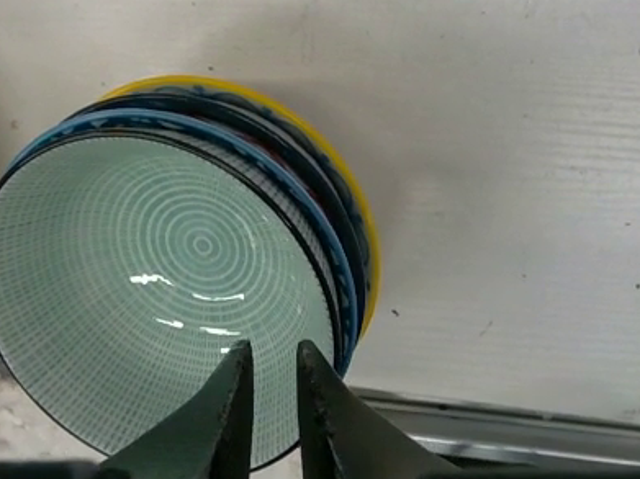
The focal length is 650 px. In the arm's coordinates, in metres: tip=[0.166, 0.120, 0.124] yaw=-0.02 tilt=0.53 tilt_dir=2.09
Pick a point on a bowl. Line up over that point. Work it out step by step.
Bowl: pixel (130, 259)
Spot straight below the gripper: (367, 189)
Error right in the image ≈ -0.076 m
Error up in the image ≈ -0.017 m
Image right, in the arm's axes = (cos(yaw), sin(yaw)) = (cos(-0.02), sin(-0.02)) = (1.000, -0.020)
Image up, in the arm's axes = (-sin(yaw), cos(yaw)) = (0.020, 1.000)
Move = error right · image right + error up · image up = -0.076 · (1.000, -0.020) + (-0.017) · (0.020, 1.000) = (-0.076, -0.015) m
New position = tip + move = (0.166, 0.120) + (-0.076, -0.015) = (0.090, 0.105) m
Length of the move = √((-0.076)² + (-0.015)²) = 0.077 m
Already lined up (within 0.02 m)? 0.077 ≥ 0.02, so no
